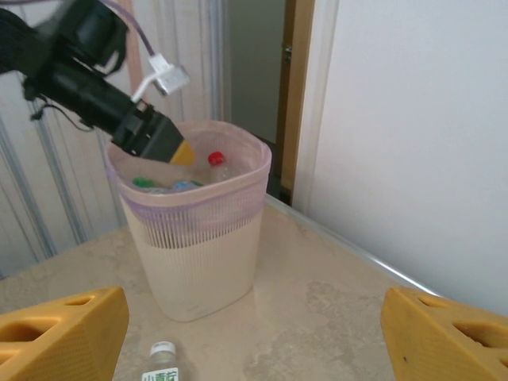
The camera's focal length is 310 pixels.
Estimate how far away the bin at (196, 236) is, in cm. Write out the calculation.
Physical size ~ 22.0 cm
Edge pixels: (134, 238), (265, 190)
Size in pixels = sqrt((265 - 134)**2 + (238 - 190)**2) = 140 px
Depth = focal length * physical size / size in pixels = 310 * 22.0 / 140 = 48.7 cm
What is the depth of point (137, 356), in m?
0.527
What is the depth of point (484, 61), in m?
0.514
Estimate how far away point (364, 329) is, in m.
0.582
